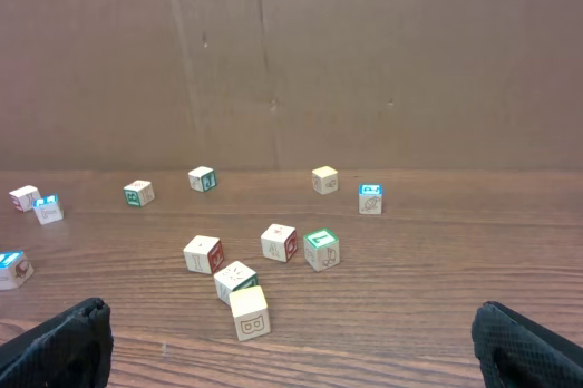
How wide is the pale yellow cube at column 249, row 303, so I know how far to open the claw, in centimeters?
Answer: Around 2.9 cm.
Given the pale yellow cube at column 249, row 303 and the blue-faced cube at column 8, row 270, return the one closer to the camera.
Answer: The pale yellow cube.
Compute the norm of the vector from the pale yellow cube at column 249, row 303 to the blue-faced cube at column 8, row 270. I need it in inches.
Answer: Around 11.3 in.
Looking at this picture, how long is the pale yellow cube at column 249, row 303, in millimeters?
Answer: Around 42 mm.
